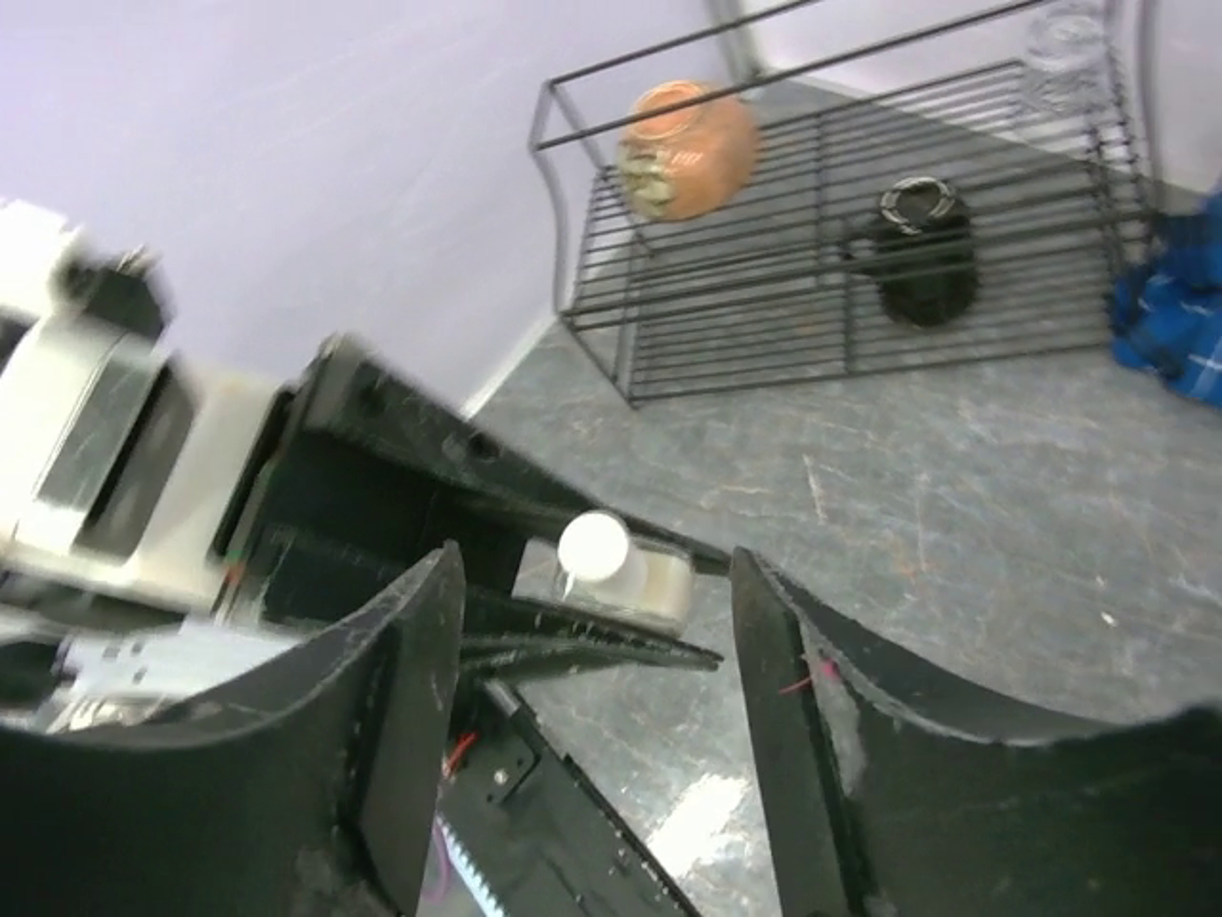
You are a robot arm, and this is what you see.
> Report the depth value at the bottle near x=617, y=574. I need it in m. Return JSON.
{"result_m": 0.170}
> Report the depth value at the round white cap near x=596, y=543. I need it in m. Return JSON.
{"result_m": 0.166}
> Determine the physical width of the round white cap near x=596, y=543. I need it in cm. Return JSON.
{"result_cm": 1.6}
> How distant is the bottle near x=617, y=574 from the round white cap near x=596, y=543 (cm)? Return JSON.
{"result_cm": 0.9}
